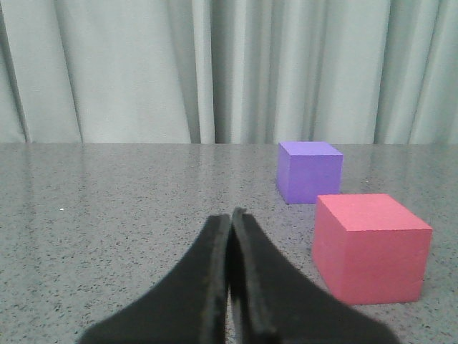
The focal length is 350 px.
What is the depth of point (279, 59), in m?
0.65
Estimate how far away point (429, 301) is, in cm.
25.4
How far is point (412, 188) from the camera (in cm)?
46.6
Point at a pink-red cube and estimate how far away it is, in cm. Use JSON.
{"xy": [371, 247], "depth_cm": 23.6}
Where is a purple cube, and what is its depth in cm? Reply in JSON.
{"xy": [309, 168], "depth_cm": 39.7}
